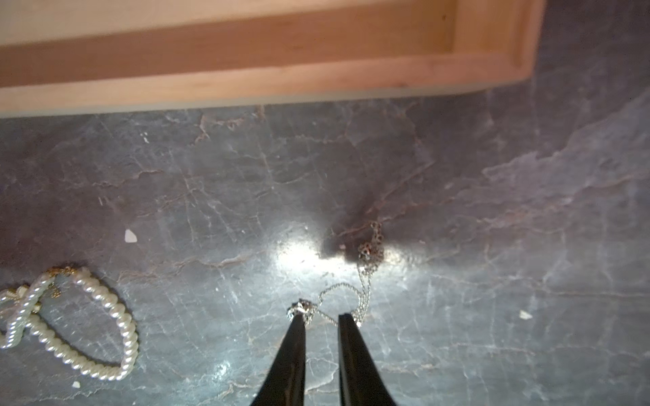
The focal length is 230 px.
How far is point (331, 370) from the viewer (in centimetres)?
14.2

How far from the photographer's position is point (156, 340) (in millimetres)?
158

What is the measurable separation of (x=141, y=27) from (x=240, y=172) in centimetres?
7.0

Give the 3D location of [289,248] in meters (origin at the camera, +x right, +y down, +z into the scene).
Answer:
(-0.017, 0.025, 0.122)

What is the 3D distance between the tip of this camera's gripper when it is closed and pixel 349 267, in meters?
0.033

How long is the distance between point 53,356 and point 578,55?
363 mm

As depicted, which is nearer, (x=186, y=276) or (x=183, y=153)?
(x=183, y=153)

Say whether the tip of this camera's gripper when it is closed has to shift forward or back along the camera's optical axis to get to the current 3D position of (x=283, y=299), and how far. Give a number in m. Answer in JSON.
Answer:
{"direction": "forward", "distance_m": 0.037}

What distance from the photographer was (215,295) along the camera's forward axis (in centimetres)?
13.9

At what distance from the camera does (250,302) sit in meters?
0.137

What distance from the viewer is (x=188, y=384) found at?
0.547ft

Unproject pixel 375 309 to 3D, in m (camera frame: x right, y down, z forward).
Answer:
(0.030, 0.057, 0.125)

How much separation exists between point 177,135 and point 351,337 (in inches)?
4.57

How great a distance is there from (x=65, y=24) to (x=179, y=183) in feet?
0.264

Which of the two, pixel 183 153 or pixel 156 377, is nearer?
pixel 183 153

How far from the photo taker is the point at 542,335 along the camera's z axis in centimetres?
11.5

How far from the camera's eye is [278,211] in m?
0.117

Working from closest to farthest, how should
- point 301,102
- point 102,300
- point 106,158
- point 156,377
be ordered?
point 301,102 → point 106,158 → point 102,300 → point 156,377

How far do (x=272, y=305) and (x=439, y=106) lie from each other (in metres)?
0.129

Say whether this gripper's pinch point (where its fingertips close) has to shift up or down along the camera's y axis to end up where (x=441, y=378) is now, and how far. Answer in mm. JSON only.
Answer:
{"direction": "down", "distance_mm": 46}

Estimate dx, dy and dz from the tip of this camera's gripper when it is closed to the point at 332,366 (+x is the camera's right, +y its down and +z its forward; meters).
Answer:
(0.007, 0.047, 0.046)

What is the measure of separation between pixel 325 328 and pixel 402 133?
0.109 meters

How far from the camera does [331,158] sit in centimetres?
10.6

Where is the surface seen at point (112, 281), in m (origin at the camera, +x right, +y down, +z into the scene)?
(-0.136, 0.051, 0.149)

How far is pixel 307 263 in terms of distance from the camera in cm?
12.3

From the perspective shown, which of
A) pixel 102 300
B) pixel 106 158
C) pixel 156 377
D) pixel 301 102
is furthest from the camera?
pixel 156 377

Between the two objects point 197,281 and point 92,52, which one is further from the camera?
point 197,281
